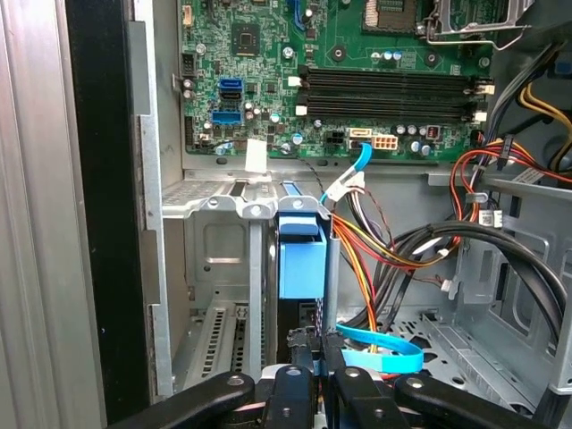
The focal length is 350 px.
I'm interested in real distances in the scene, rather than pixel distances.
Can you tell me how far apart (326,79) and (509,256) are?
183 mm

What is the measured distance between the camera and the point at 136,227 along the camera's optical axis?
0.446 ft

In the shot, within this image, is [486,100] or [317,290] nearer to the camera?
[317,290]

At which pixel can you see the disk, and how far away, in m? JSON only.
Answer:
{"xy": [299, 269], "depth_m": 0.162}

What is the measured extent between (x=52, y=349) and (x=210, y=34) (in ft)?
1.035

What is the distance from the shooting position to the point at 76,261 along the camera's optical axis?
0.314 metres

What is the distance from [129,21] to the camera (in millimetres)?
124

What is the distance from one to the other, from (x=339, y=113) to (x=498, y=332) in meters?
0.212

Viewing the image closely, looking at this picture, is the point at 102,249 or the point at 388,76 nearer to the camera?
the point at 102,249

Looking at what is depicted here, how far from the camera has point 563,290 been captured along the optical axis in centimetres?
20.5

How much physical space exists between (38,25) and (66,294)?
0.736 ft

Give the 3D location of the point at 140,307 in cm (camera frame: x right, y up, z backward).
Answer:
(-5.9, -3.6, -14.3)

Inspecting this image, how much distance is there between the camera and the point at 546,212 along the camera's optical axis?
231 mm

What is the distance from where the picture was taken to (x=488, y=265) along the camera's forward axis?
0.911 ft

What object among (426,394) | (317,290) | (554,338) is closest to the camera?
(426,394)

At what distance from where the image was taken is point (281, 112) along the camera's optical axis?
28.2 cm

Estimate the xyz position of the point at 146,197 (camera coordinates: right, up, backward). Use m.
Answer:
(-0.055, 0.009, -0.139)

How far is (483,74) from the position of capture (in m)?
0.287
